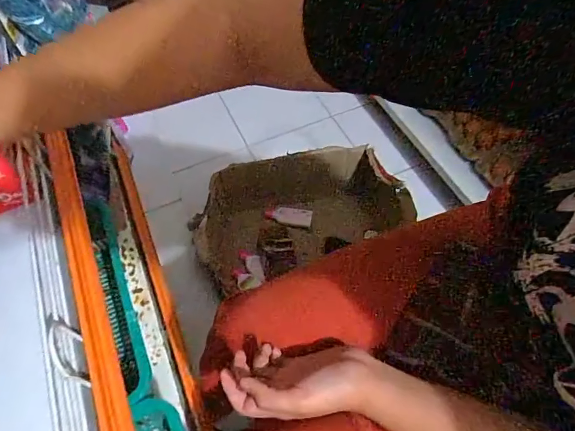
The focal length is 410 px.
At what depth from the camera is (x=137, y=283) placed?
25.34 inches

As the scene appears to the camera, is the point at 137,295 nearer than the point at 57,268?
No

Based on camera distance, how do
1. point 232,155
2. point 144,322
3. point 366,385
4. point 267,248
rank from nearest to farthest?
point 366,385 < point 144,322 < point 267,248 < point 232,155

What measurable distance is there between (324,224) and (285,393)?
27.46 inches

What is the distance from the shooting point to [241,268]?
3.314ft

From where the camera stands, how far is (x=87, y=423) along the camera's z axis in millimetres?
305

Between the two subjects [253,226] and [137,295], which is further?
[253,226]

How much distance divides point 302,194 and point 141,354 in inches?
24.23

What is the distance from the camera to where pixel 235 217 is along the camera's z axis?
0.990 meters

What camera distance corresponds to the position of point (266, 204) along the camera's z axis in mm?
1008

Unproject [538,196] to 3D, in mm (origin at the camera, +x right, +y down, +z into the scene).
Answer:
(300, -23, 490)

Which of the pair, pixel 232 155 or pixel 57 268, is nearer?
pixel 57 268

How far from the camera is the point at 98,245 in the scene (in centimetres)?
66.7

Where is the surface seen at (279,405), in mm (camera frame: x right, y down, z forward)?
(-6, 160, 343)

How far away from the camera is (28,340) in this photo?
36.9 cm

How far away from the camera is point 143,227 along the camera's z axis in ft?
2.351

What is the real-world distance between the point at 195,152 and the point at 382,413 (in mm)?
1044

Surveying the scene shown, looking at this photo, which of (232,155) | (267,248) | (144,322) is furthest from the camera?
(232,155)

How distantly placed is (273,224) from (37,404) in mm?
710

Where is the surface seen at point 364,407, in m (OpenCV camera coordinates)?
(0.066, 0.165, 0.353)

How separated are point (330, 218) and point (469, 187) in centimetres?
33.0

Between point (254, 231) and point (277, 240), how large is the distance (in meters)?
0.060

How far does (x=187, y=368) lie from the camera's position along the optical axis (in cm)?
58.8
